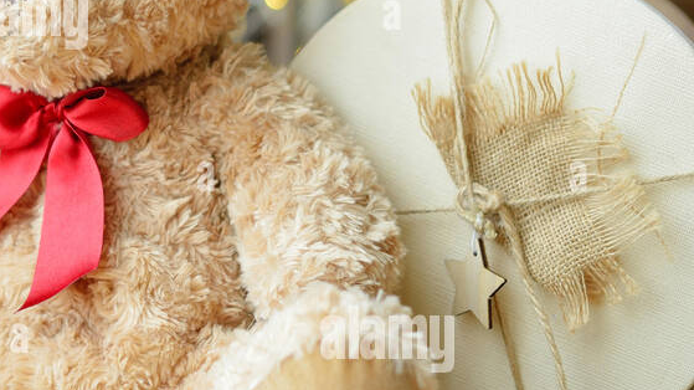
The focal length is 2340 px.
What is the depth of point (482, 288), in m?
0.969
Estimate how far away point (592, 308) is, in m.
0.970
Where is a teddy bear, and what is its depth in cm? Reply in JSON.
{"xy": [83, 190], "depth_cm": 96.7}
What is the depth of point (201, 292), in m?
0.963
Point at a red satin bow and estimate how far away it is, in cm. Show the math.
Position in the image: (21, 164)
Edges: (21, 307), (58, 98)
Size in the image = sqrt((58 - 21)^2 + (307 - 98)^2) = 212 px
Actual size ≈ 8.9 cm
Distance from the camera = focal length * actual size / size in the image = 2340 * 8.9 / 212 = 98.2 cm
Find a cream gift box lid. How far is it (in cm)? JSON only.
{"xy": [661, 157], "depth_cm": 96.4}
